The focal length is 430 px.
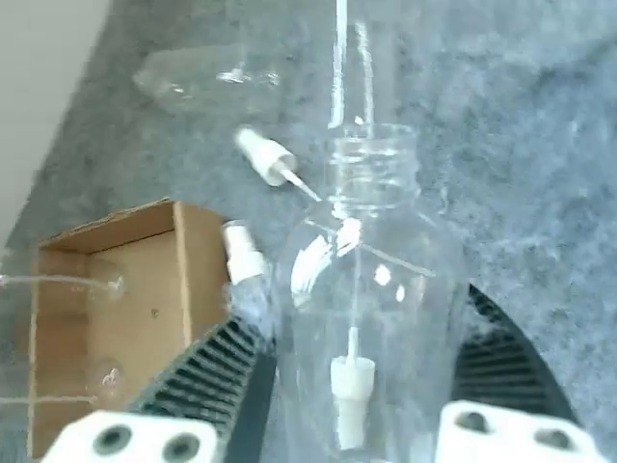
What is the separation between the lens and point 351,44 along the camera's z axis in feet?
0.85

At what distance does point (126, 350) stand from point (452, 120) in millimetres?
267

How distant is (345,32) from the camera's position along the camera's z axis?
0.26 m

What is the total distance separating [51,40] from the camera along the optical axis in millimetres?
358

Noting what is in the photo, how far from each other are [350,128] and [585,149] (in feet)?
0.39

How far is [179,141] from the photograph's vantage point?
321 mm

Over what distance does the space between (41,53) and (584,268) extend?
0.41 metres

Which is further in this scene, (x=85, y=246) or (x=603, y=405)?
(x=85, y=246)

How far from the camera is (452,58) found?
228mm

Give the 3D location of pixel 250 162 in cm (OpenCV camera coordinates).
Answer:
(-3.8, -4.5, 28.6)

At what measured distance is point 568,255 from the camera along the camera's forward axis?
0.635 ft

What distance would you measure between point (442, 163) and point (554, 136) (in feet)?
0.17

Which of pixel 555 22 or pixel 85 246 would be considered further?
pixel 85 246

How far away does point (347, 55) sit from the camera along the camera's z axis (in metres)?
0.26

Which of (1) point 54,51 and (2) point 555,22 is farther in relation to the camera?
(1) point 54,51

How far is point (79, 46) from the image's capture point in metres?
0.38

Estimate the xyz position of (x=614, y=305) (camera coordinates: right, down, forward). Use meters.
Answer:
(0.129, 0.031, 0.183)

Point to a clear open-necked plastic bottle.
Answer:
[362, 250]
